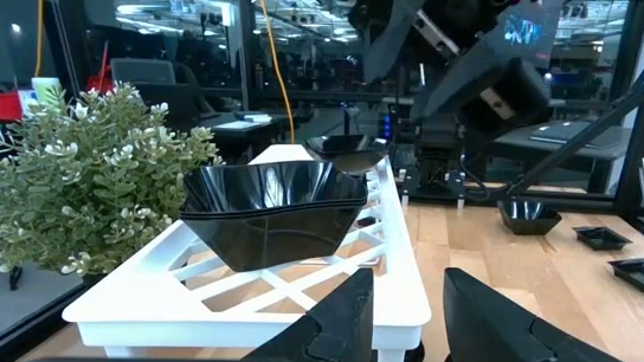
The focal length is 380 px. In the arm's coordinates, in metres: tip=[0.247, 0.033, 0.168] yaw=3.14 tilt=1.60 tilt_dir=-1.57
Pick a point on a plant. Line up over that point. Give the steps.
Plant: pixel (89, 189)
Spot straight below the gripper: below the picture
Offset right in the picture ≈ -0.212 m
Offset up in the picture ≈ 0.162 m
Picture right, in the arm's axes = (cos(yaw), sin(yaw)) = (cos(3.14), sin(3.14)) = (-1.000, 0.002)
Picture up, in the arm's axes = (-sin(yaw), cos(yaw)) = (-0.002, -1.000)
Move = offset right · picture right + offset up · picture up = -0.212 · (-1.000, 0.002) + 0.162 · (-0.002, -1.000) = (0.212, -0.162) m
Goal = tip + move = (0.247, 0.033) + (0.212, -0.162) = (0.459, -0.129) m
Length of the move = √(0.212² + (-0.162)²) = 0.267 m
Lined up before moving (within 0.02 m)? 0.267 ≥ 0.02, so no
